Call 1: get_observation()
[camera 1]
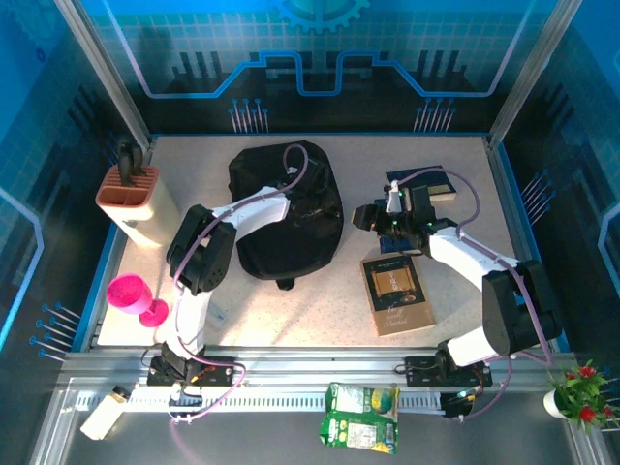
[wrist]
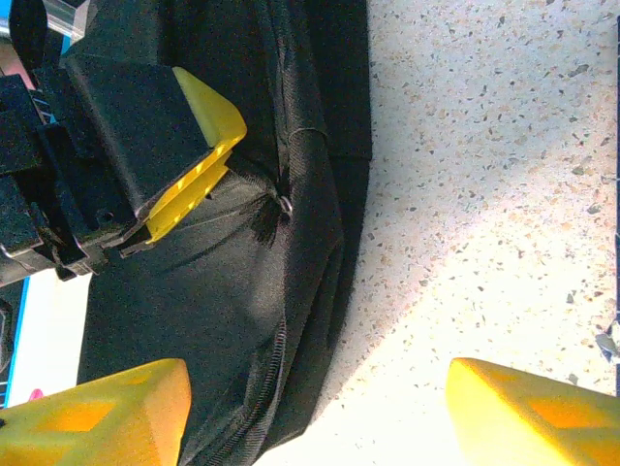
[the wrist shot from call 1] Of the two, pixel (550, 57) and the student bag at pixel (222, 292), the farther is the student bag at pixel (222, 292).
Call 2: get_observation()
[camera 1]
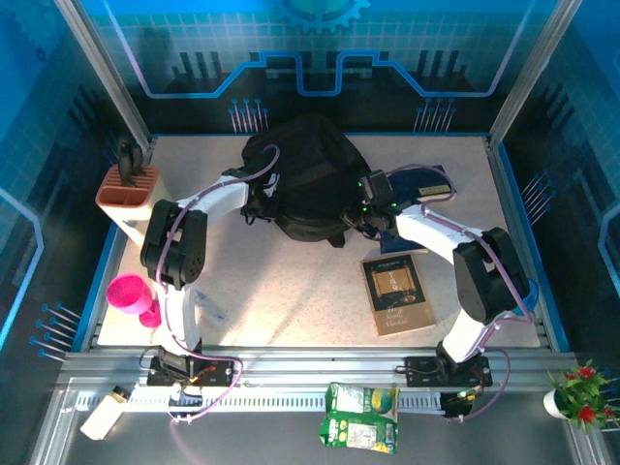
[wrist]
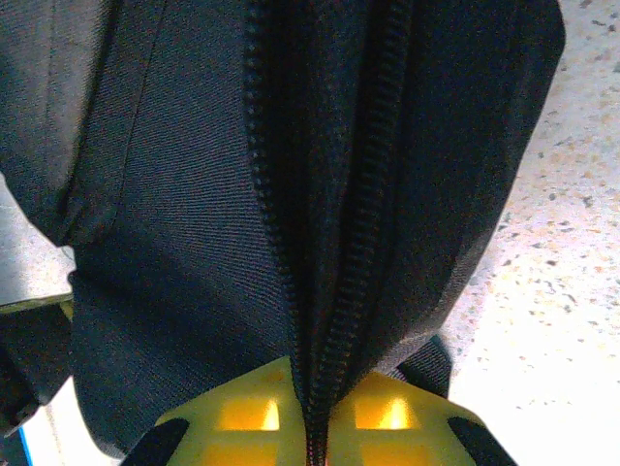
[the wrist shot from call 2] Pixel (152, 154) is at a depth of 0.18 meters.
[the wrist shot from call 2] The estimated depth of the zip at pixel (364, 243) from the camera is 0.07 meters.
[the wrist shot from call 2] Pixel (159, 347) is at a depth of 0.17 meters.
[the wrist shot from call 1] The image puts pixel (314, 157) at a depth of 0.17 meters.
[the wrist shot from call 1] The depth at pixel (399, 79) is 0.22 meters.
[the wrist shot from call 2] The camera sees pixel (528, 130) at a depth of 0.12 meters.
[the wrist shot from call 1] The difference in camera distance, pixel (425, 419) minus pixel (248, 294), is -0.07 meters.
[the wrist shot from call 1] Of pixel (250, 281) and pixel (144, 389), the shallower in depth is pixel (144, 389).
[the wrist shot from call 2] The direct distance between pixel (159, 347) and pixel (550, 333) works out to 0.16 meters.
